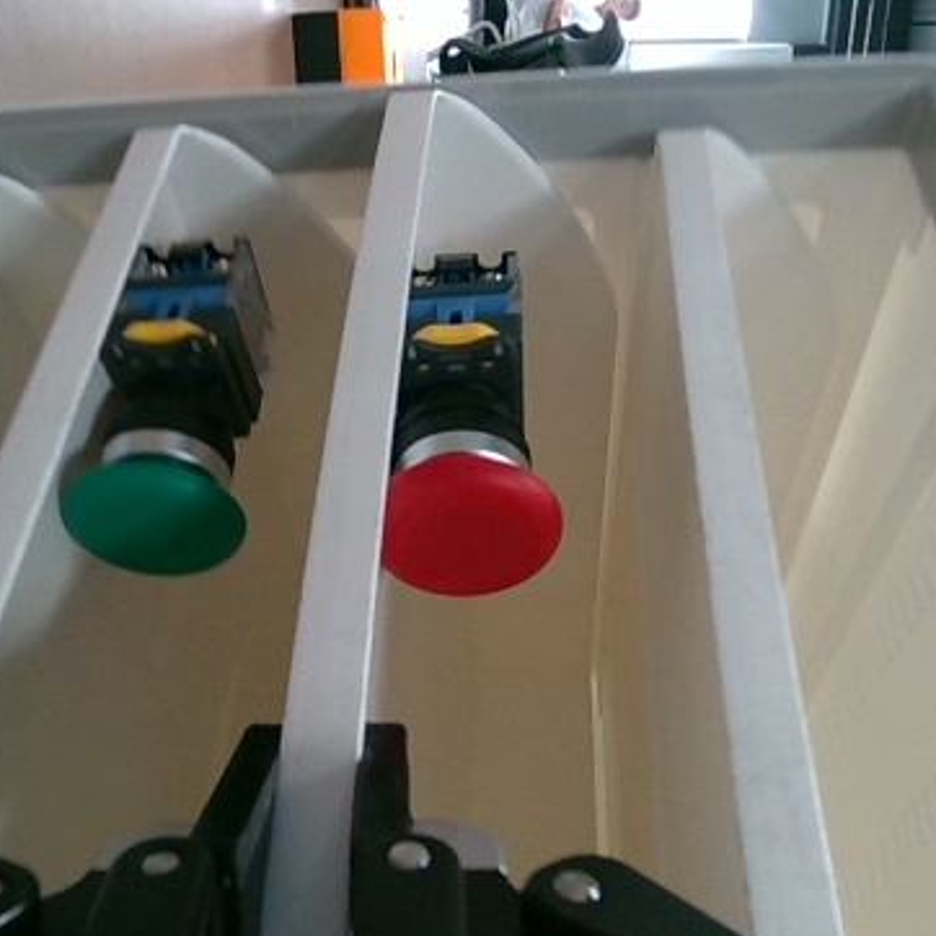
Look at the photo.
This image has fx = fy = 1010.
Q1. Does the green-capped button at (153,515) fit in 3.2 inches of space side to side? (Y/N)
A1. Y

